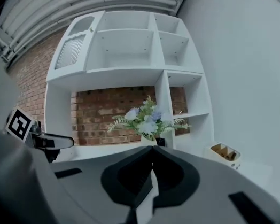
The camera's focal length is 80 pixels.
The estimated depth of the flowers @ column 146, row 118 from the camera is 26 centimeters.
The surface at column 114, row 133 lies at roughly 64 centimeters from the camera.
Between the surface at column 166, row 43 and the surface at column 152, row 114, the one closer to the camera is the surface at column 152, row 114.
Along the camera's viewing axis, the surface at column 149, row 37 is 44 centimeters out.
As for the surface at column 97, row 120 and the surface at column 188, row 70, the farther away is the surface at column 97, row 120.
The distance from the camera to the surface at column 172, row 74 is 39 centimeters.
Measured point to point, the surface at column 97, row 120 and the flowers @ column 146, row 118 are 52 centimeters apart.
